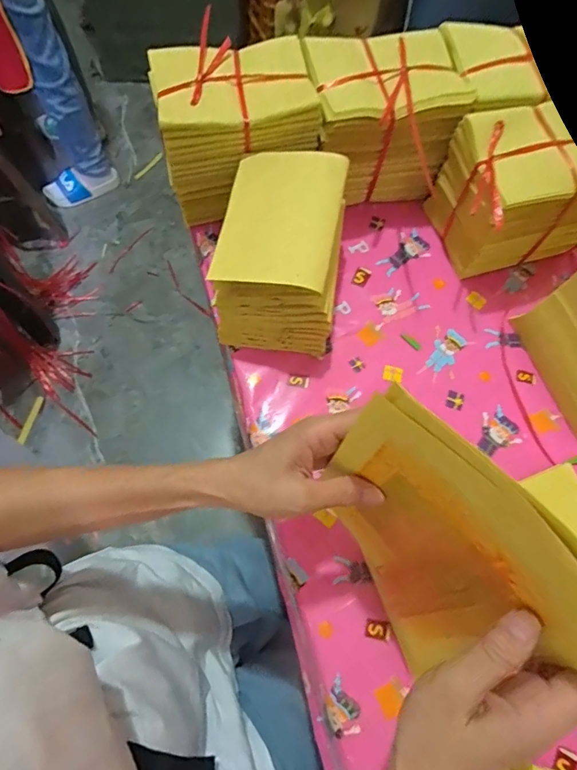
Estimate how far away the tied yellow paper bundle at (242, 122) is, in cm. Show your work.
Edge pixels: (183, 47), (218, 222)
Real size ≈ 20.4 cm
Size in the image = √((218 − 183)² + (222 − 47)²) = 178 px
Focal length ≈ 450 px
Distance = focal length × real size / size in the image = 450 × 20.4 / 178 = 51.6 cm
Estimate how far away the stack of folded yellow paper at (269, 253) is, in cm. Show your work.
Edge pixels: (284, 152), (265, 349)
Real size ≈ 21.2 cm
Size in the image = √((284 − 265)² + (349 − 152)²) = 198 px
Distance = focal length × real size / size in the image = 450 × 21.2 / 198 = 48.2 cm
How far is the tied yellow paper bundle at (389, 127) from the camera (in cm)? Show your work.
Edge pixels: (391, 34), (390, 202)
Real size ≈ 20.1 cm
Size in the image = √((391 − 390)² + (202 − 34)²) = 168 px
Distance = focal length × real size / size in the image = 450 × 20.1 / 168 = 53.8 cm
